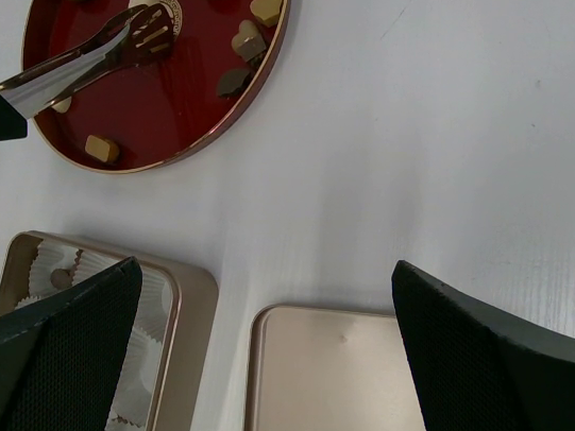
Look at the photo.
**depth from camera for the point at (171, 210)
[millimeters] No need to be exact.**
Measured from the camera, the point at (171, 210) is 367 millimetres away.

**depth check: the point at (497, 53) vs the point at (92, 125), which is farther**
Of the point at (497, 53) and the point at (92, 125), the more distant from the viewpoint is the point at (92, 125).

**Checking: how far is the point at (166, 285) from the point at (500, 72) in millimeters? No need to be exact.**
A straight line from the point at (166, 285) to the point at (500, 72) would be 290 millimetres long.

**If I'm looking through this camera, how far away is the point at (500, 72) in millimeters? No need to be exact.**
Looking through the camera, the point at (500, 72) is about 290 millimetres away.

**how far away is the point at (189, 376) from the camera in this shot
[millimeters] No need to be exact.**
The camera's distance to the point at (189, 376) comes out to 318 millimetres.

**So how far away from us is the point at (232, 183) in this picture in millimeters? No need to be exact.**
Relative to the camera, the point at (232, 183) sits at a depth of 350 millimetres.

